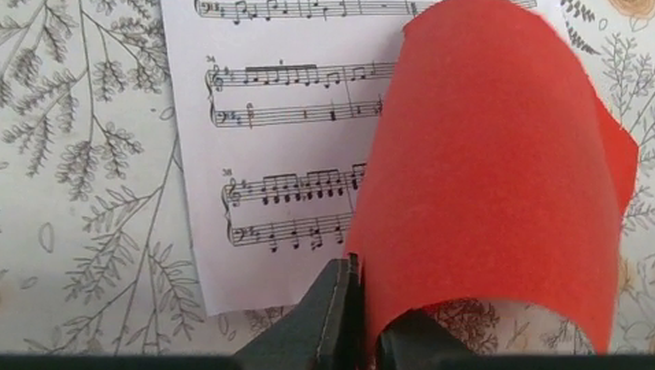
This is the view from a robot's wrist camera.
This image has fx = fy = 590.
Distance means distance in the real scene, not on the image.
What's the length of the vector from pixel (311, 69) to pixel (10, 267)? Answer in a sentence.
In the real scene, pixel (311, 69) and pixel (10, 267) are separated by 150 millimetres, point to point.

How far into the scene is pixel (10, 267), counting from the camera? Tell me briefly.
From the lens, pixel (10, 267) is about 231 millimetres away.

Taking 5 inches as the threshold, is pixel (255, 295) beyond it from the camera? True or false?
True

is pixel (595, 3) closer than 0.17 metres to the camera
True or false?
False

